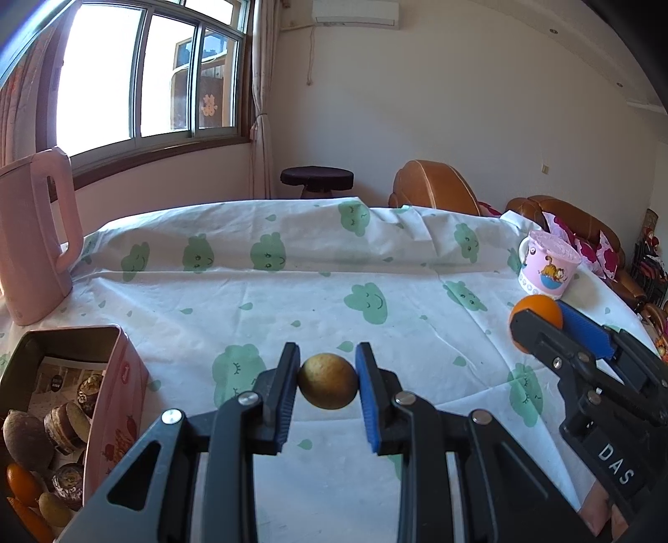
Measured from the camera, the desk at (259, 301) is 25 centimeters away.
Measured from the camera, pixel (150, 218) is 30 centimeters away.
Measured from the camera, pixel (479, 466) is 5 centimeters away.
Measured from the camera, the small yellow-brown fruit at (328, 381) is 10 centimeters away.
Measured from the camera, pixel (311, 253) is 31 centimeters away.
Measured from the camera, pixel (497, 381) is 18 centimeters away.
